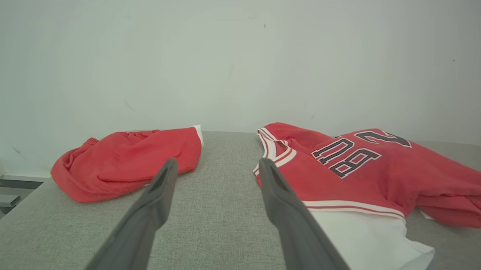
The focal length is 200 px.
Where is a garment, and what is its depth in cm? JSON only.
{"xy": [106, 168], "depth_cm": 27.9}
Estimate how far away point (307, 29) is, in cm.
53.4
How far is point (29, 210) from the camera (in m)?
0.274
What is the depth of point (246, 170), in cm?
33.3
